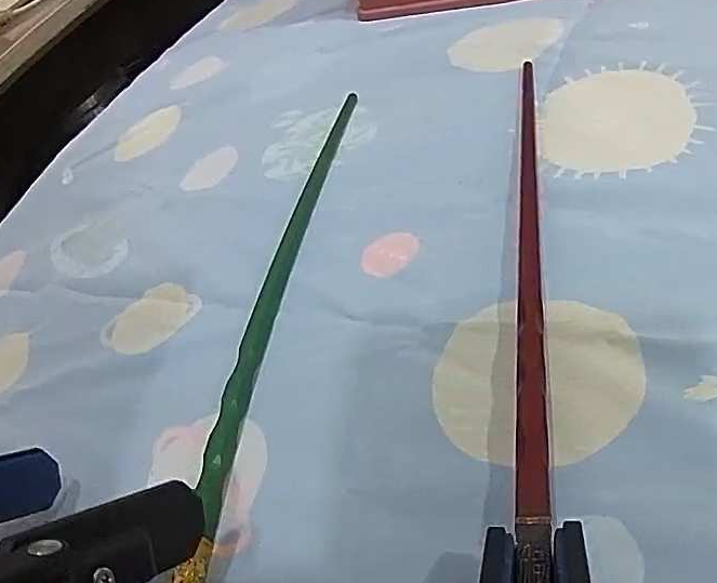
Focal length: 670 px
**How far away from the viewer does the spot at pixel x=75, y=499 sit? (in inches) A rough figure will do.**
8 in from the camera.

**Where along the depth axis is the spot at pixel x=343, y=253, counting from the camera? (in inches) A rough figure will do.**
Approximately 9 in.

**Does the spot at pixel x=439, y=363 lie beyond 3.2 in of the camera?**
yes

